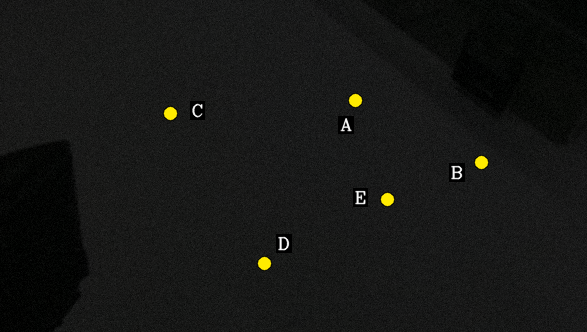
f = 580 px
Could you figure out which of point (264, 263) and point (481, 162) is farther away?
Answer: point (481, 162)
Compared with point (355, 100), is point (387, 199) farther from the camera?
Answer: No
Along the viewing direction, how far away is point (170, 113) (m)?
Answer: 0.225
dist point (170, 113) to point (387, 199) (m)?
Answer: 0.089
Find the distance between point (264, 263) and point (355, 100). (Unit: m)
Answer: 0.087
